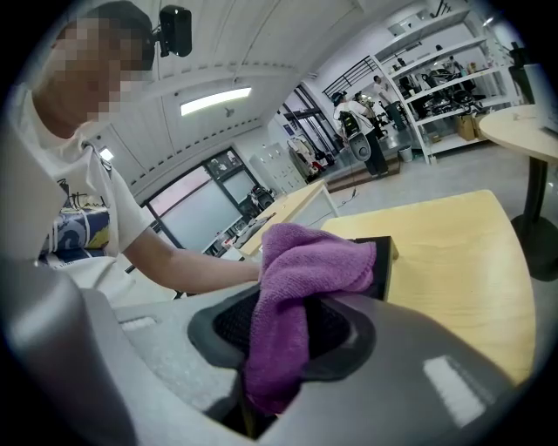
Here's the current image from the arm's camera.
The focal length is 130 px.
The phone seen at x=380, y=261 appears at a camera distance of 192 mm.
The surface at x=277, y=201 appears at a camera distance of 1606 mm.
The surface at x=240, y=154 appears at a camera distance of 3241 mm.
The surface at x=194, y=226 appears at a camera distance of 2769 mm.
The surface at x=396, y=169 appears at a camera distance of 1737 mm.
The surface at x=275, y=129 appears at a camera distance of 3773 mm.
